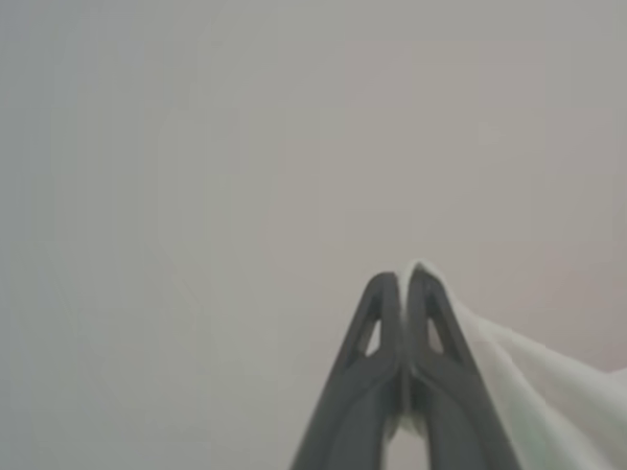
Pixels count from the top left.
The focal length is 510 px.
Camera distance of the point at (209, 182)? No need to be exact.
Answer: Roughly 36 cm.
If I'm looking through this camera, how far away is the point at (23, 212)? No need to be exact.
Answer: Maybe 31 cm.
20 cm — is the point at (100, 398) closer than that to the camera?
Answer: no
Estimate how far the point at (76, 271) lies from the point at (91, 435) in the physical scene. No need to be exact.
Answer: Straight line: 9 cm.
For the log: distance between the point at (209, 182) and the point at (100, 398)? No need to be exact.
Answer: Approximately 14 cm.
Quick one: depth of the point at (91, 435)? No need to be exact.
Answer: Estimated at 30 cm.
